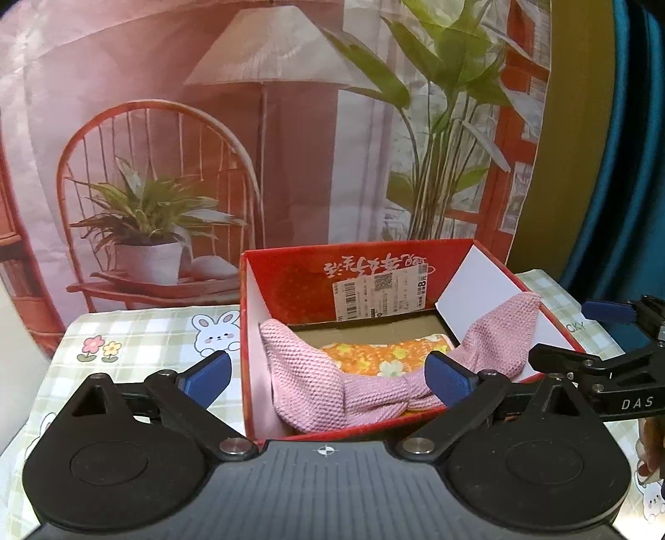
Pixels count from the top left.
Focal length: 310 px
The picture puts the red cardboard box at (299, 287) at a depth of 37.7 cm.
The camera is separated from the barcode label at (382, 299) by 41.2 cm.
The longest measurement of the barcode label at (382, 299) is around 13.2 cm.
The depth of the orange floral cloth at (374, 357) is 37.1 cm.
